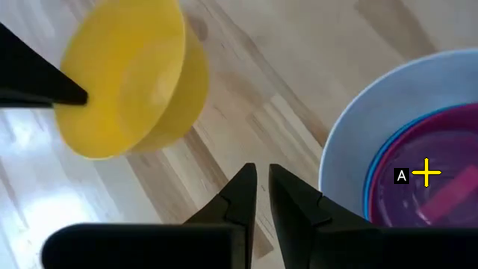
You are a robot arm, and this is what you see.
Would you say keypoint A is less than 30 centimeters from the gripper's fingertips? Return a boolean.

true

